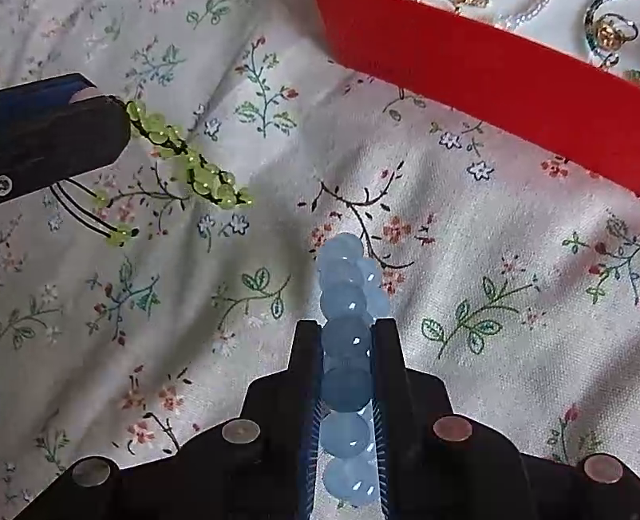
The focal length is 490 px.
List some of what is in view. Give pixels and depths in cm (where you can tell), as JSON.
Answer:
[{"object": "green bracelet", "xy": [188, 159]}, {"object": "red box", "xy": [531, 72], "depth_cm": 14.9}, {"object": "blue bracelet", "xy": [345, 303]}]

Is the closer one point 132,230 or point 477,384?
point 477,384

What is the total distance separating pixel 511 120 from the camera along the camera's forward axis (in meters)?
0.18

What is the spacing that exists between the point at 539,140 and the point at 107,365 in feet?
0.68

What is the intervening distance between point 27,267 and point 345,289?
0.622 feet

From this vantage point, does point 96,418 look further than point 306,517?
Yes

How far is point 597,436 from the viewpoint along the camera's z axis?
0.469 feet

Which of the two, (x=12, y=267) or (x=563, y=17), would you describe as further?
(x=12, y=267)

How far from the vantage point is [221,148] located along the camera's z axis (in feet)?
0.70

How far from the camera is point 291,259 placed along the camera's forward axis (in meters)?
0.20

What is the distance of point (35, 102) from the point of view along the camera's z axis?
0.11 m

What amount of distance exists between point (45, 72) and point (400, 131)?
10.58 inches

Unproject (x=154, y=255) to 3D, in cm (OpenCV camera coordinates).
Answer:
(-7.4, -0.1, 21.1)

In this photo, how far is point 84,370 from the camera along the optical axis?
0.657ft

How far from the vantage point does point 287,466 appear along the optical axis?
78 mm

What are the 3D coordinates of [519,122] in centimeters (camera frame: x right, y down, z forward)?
(7.9, -5.4, 17.8)

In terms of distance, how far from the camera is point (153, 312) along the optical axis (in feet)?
0.67

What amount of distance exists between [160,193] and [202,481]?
17.3 centimetres
